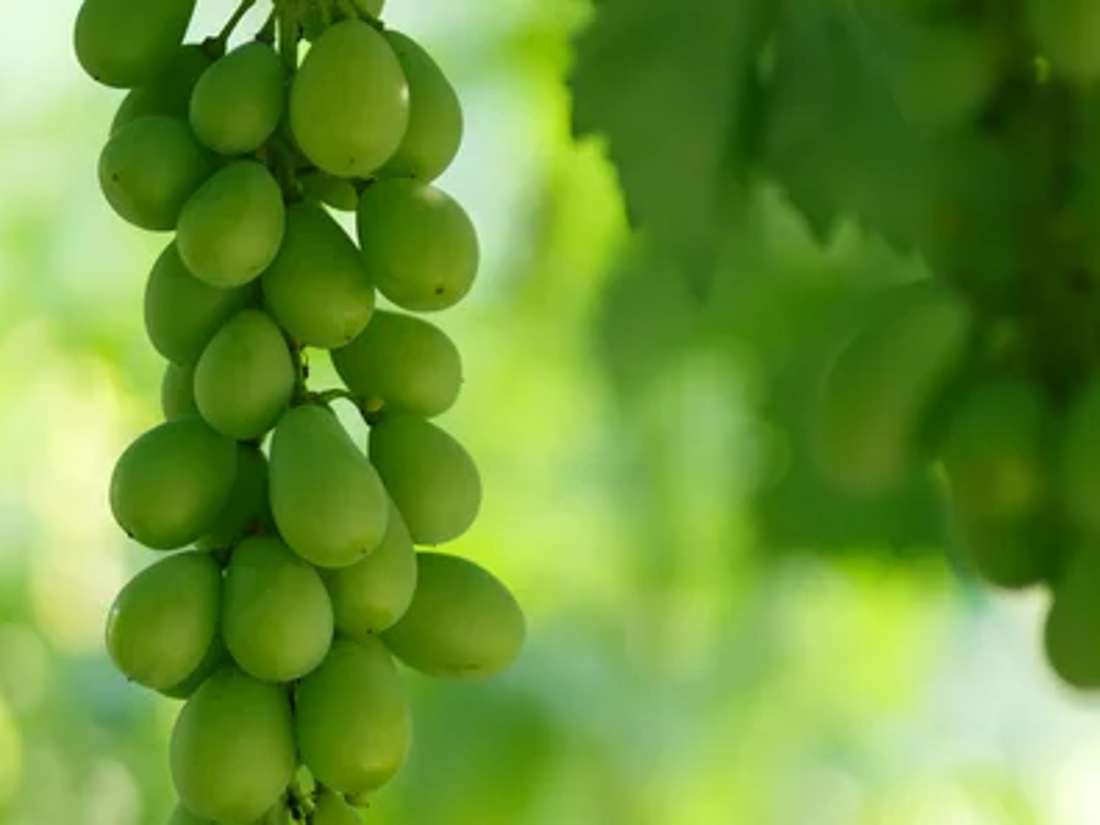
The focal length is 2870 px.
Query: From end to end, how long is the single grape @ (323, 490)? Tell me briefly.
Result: Maybe 2.2 cm.
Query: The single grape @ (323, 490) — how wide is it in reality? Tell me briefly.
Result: 1.4 cm or so.
